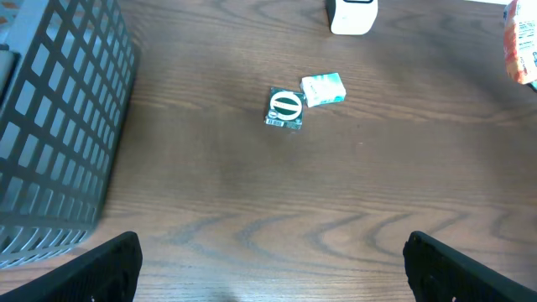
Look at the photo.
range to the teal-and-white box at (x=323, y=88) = 493 millimetres
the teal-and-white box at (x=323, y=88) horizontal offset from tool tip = right by 94 millimetres
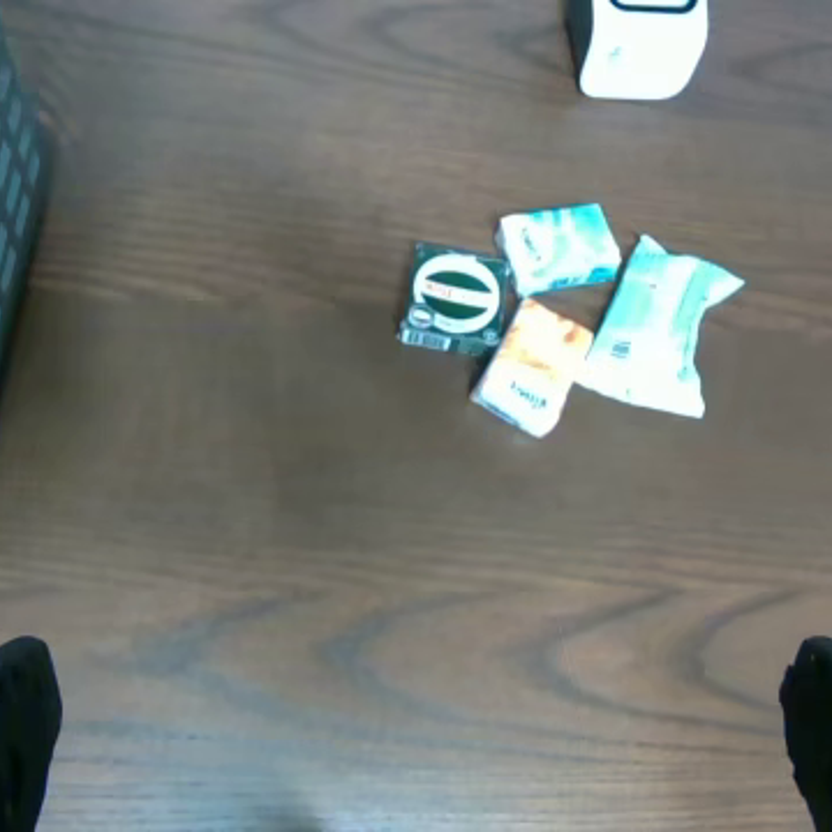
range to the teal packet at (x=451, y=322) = 474 millimetres
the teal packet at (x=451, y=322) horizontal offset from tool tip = right by 23 millimetres
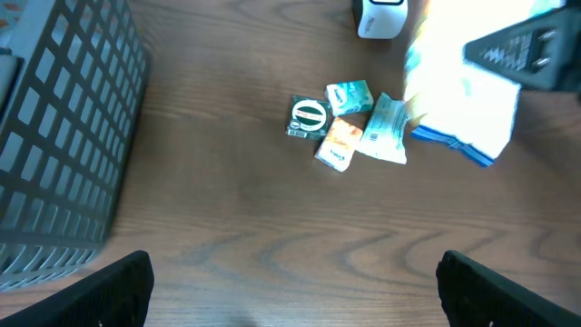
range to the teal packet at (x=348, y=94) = 496 millimetres
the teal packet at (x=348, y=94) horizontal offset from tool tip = right by 92 millimetres
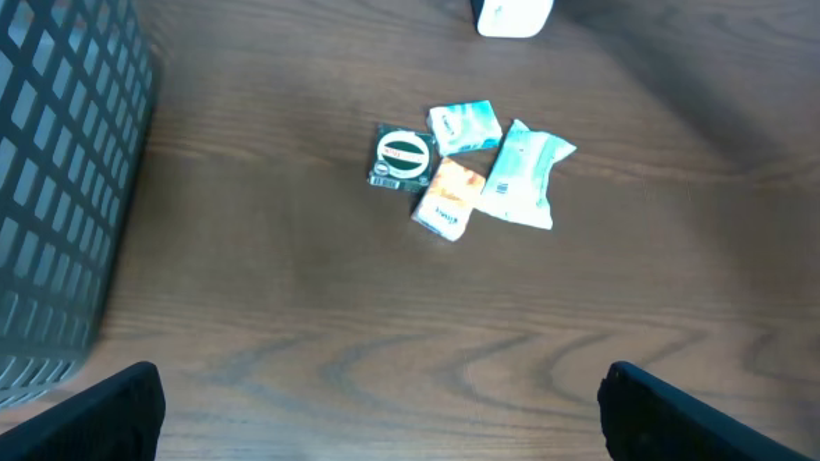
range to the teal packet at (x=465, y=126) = 495 millimetres
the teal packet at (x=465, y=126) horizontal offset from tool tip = right by 95 millimetres
